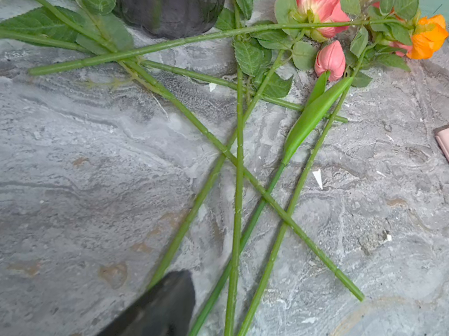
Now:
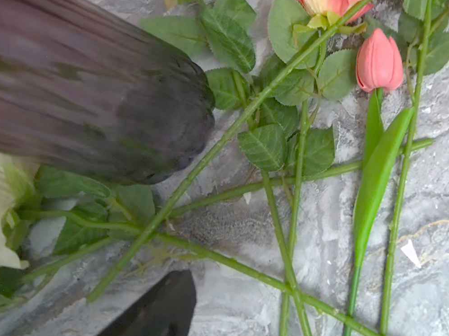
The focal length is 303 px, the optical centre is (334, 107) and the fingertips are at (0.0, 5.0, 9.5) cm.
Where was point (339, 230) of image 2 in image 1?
[274, 141]
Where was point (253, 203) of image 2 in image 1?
[215, 93]
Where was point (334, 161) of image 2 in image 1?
[284, 99]
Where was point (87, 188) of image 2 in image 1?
out of view
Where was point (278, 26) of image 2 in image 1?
[281, 5]
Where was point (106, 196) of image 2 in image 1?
[100, 12]
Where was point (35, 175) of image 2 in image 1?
out of view
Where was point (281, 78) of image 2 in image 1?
[275, 27]
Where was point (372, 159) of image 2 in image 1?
[312, 104]
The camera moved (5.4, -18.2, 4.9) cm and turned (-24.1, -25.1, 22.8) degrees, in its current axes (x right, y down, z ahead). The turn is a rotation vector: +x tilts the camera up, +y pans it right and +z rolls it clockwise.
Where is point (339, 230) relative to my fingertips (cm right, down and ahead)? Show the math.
Same point in image 1: (274, 141)
Lens distortion: small
Without the rotation = (274, 141) rotated by (24.1, 25.1, -22.8) degrees = (400, 5)
Disparity in y = 5 - 230 = -225 px
Pixels from centre = 5 - 107 = -102 px
Depth = (focal length × move down - pixels from centre × move ahead) / disparity = (303 × (-18.2) - (-102) × 4.9) / (-225) = (-5514.6 - (-499.8)) / (-225) = -5014.8 / (-225) = 22.3 cm
Right of the camera ≈ 0.4 cm
Down from the camera ≈ 8.5 cm
Offset = (right, down, depth) - fingertips = (0.4, 8.5, 22.3) - (0.0, 5.0, 9.5) = (0.4, 3.5, 12.8) cm
Is that point where the fingertips would close? no
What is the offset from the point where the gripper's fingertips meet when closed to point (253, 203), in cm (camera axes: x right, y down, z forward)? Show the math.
Same point in image 1: (215, 93)
Lens distortion: small
Without the rotation = (215, 93) rotated by (24.1, 25.1, -22.8) degrees = (326, -14)
Disparity in y = -14 - 203 = -217 px
Pixels from centre = -14 - 107 = -121 px
Depth = (focal length × move down - pixels from centre × move ahead) / disparity = (303 × (-18.2) - (-121) × 4.9) / (-217) = (-5514.6 - (-592.9)) / (-217) = -4921.7 / (-217) = 22.7 cm
Right of the camera ≈ -6.1 cm
Down from the camera ≈ 6.7 cm
Offset = (right, down, depth) - fingertips = (-6.1, 6.7, 22.7) - (0.0, 5.0, 9.5) = (-6.1, 1.7, 13.2) cm
Is that point where the fingertips would close? no
